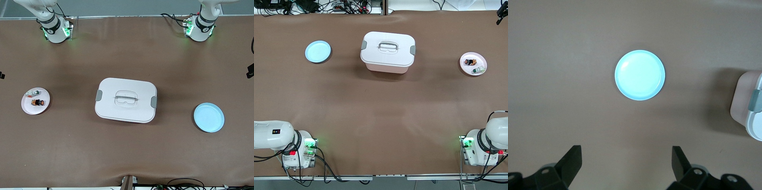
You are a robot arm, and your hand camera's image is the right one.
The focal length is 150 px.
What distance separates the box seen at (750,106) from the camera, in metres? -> 0.447 metres
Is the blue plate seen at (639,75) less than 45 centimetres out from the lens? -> No
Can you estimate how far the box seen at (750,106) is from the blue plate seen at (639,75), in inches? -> 14.4 inches
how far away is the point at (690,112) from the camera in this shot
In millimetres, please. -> 606 millimetres
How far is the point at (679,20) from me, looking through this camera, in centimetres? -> 54.9 centimetres
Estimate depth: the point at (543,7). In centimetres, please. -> 55.1 centimetres
